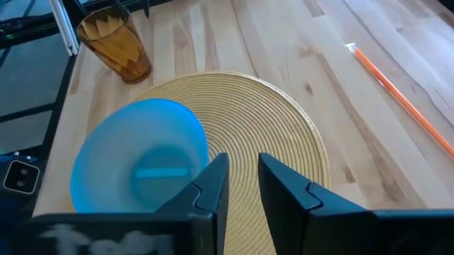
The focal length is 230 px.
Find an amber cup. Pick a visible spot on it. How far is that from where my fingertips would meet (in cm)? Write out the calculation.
Where the fingertips would meet: pixel (248, 165), depth: about 10.9 cm
Amber cup: pixel (104, 21), depth: about 38.2 cm
Ahead = object depth - fingertip depth = 38.2 - 10.9 = 27.3 cm
Right of the fingertips: about -21.3 cm
Down from the fingertips: about -19.2 cm
Straight-line distance = sqrt(ahead^2 + right^2 + down^2) = sqrt(27.3^2 + (-21.3)^2 + (-19.2)^2) = 39.6 cm
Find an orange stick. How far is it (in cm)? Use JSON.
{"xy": [352, 47], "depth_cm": 38.8}
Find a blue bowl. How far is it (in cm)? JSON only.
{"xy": [142, 156], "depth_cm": 34.5}
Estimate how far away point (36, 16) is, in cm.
61.6
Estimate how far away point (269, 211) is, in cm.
9.0
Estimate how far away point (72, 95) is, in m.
0.455
